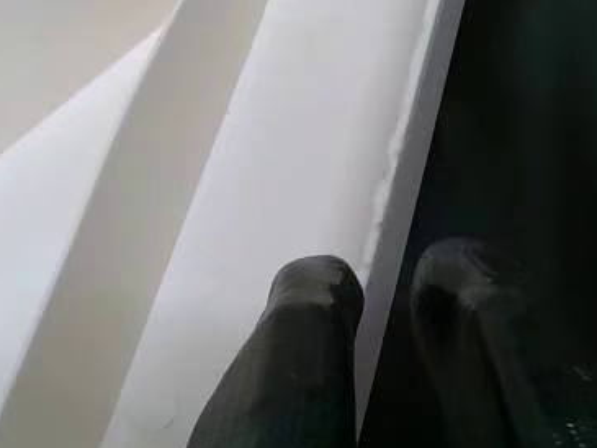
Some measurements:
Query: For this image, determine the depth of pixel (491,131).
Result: 6 inches.
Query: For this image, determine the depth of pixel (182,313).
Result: 6 inches.
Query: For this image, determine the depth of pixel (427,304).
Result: 4 inches.
